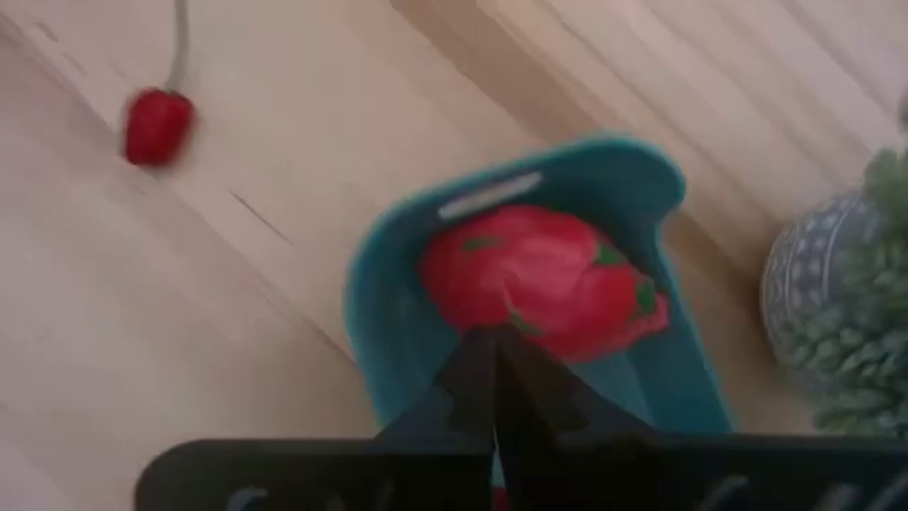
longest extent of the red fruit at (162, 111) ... 26 millimetres
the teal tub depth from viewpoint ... 141 millimetres
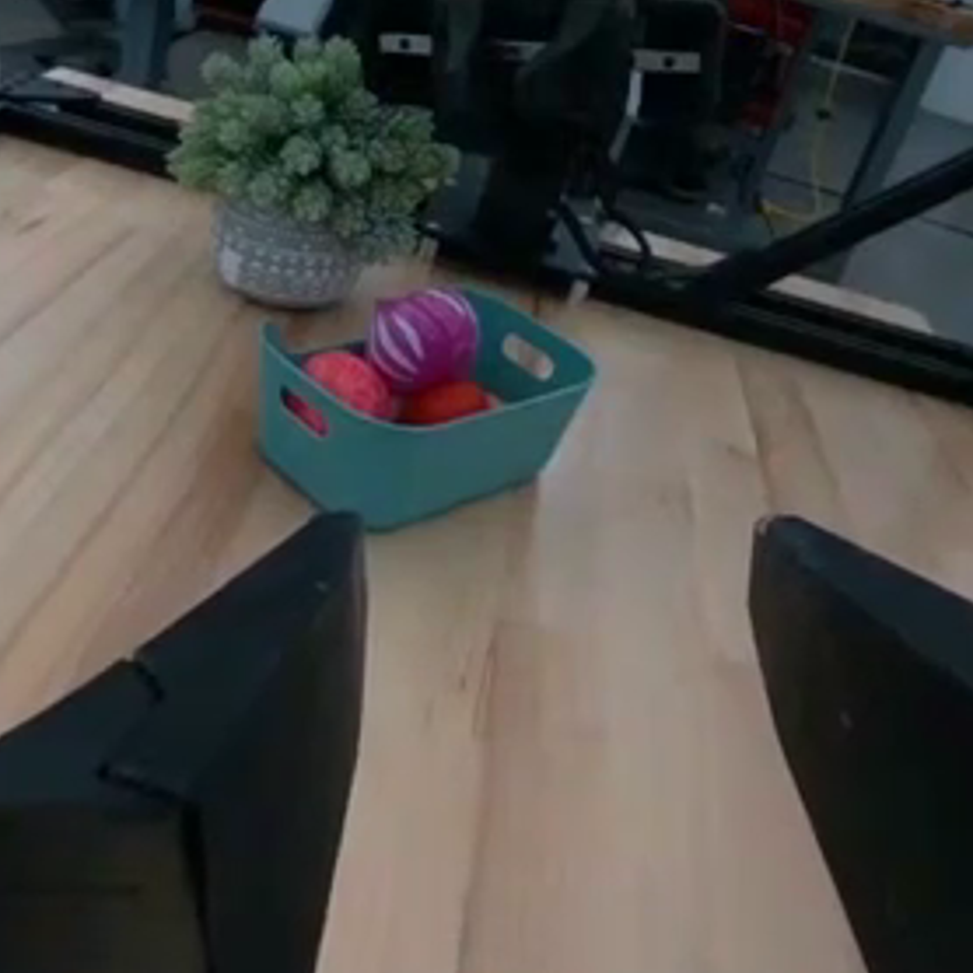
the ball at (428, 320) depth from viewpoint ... 523 millimetres
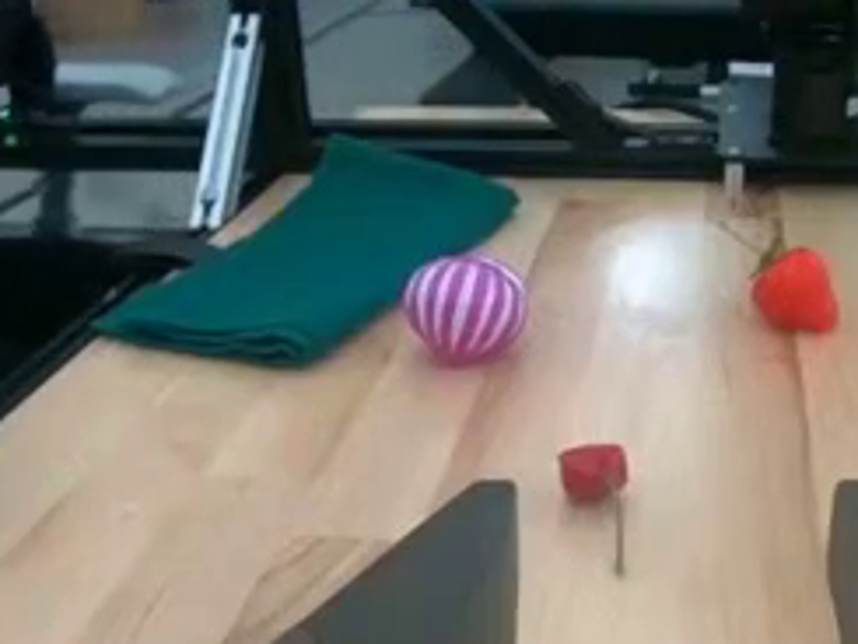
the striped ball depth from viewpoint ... 503 millimetres
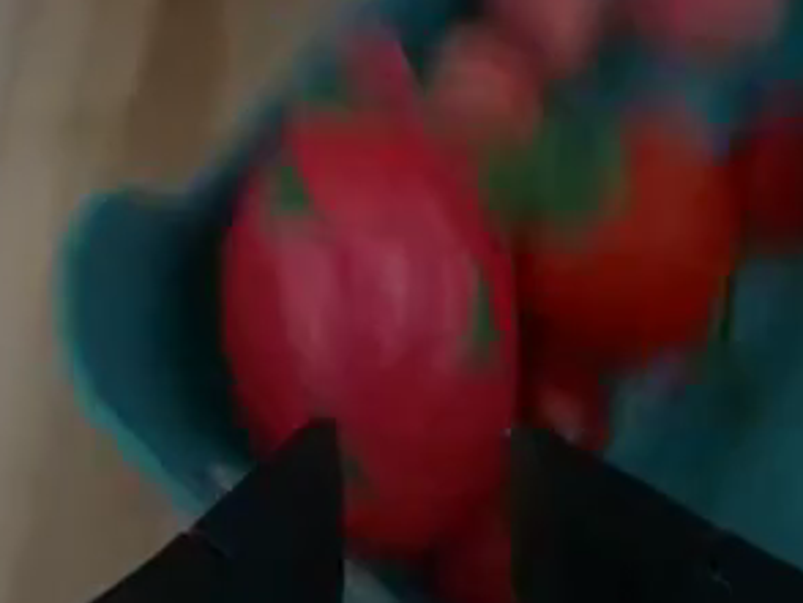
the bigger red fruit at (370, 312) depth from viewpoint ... 121 millimetres
